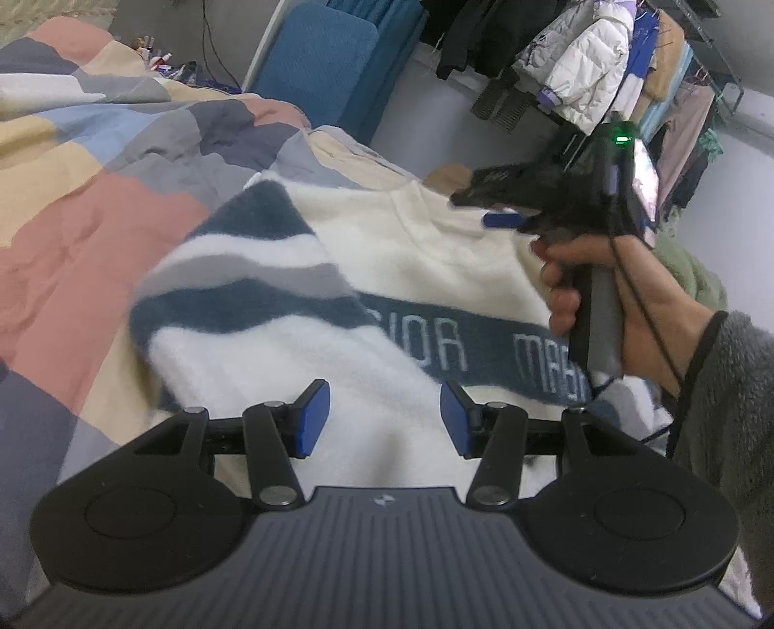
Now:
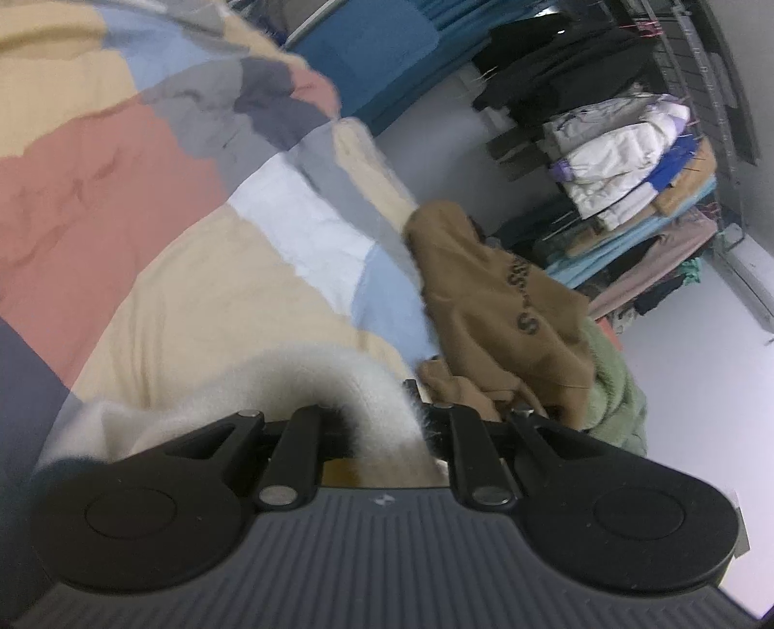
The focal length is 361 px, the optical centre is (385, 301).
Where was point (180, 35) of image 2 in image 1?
[126, 110]
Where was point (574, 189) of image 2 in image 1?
[567, 111]
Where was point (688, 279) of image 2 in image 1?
[711, 154]
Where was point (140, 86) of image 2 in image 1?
[103, 160]
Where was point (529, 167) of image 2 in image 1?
[519, 112]
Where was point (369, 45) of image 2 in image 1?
[317, 62]
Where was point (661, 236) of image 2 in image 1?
[667, 123]
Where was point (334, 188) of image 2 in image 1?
[325, 186]
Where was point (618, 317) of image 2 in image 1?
[664, 220]
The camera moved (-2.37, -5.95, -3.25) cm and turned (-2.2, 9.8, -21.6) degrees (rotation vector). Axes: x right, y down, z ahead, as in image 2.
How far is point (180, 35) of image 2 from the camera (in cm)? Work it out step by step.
Match in image 1: (126, 110)
Lens distortion: too large to triangulate
Estimated depth ≈ 31.8 cm
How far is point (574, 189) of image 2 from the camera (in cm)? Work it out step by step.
Match in image 1: (567, 111)
Lens distortion: too large to triangulate
Estimated depth ≈ 130.7 cm
